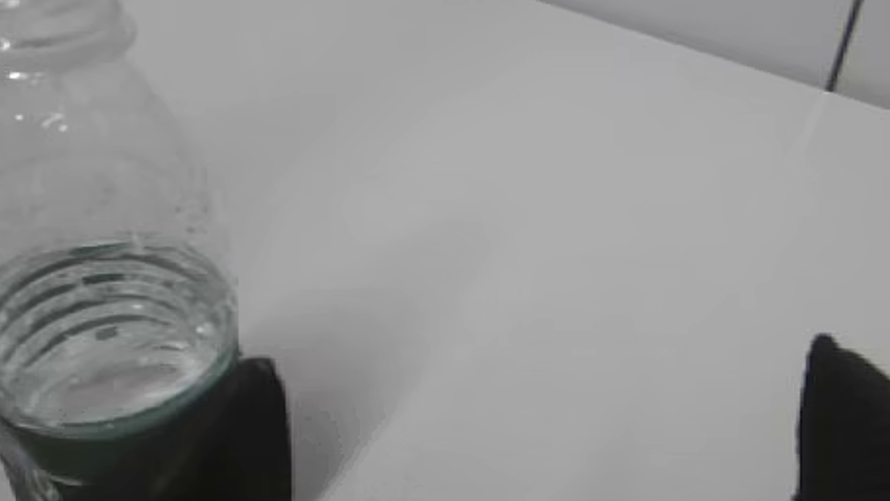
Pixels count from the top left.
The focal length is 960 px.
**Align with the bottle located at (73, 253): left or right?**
Left.

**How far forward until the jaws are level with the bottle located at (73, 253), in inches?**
3.3 in.

